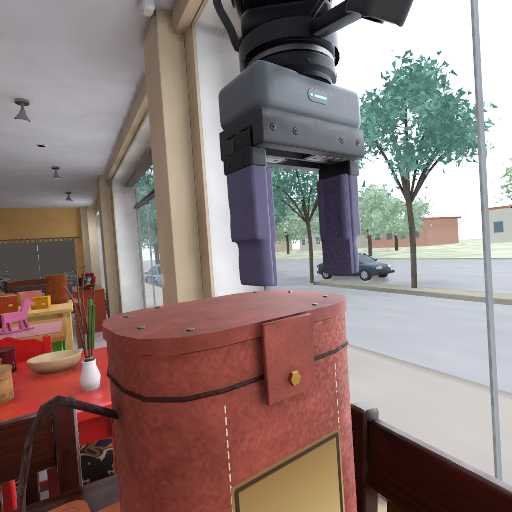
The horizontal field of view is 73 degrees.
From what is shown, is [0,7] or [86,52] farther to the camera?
[86,52]

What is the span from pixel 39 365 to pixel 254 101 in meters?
1.59

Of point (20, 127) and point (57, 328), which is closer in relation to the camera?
point (57, 328)

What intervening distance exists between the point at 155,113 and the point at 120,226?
11.930 ft

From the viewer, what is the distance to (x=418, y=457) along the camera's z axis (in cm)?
53.5

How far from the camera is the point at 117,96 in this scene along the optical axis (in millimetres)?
2794

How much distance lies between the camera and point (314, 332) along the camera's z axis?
0.29 metres

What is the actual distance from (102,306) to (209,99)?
4652 millimetres

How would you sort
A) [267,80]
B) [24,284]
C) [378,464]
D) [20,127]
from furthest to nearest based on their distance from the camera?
[24,284]
[20,127]
[378,464]
[267,80]

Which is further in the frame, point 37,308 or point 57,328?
point 37,308

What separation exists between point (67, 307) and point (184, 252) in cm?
218.4

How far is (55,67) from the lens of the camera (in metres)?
2.31

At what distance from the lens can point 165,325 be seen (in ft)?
0.88

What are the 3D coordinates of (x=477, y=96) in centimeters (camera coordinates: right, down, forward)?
(57.6, -41.5, 89.8)

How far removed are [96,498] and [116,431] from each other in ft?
1.57

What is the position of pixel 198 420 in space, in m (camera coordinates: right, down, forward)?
(-0.039, 0.112, 0.234)

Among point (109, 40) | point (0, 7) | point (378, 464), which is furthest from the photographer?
point (109, 40)

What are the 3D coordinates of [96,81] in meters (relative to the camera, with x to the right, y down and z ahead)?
(-1.170, -1.280, 2.533)

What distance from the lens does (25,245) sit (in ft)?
26.48

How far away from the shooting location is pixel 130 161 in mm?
4190

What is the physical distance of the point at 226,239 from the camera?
1860 mm

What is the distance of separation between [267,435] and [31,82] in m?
3.08

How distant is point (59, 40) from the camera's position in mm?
2031
